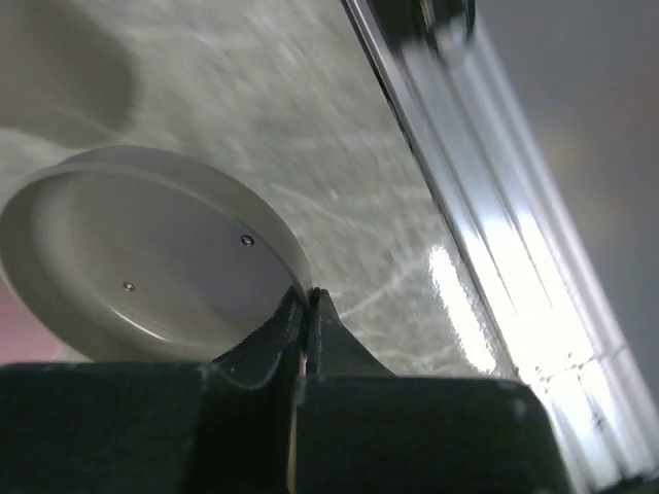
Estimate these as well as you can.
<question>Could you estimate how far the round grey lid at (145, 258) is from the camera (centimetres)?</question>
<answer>About 15.1 centimetres</answer>
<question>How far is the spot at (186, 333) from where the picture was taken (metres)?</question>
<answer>About 0.176 metres</answer>
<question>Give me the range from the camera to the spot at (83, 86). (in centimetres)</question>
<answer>About 34.0 centimetres</answer>
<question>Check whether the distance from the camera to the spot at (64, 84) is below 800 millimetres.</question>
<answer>Yes</answer>
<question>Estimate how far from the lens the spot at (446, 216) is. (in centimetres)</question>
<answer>About 33.8 centimetres</answer>
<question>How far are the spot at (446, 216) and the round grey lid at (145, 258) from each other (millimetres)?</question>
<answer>About 253 millimetres</answer>
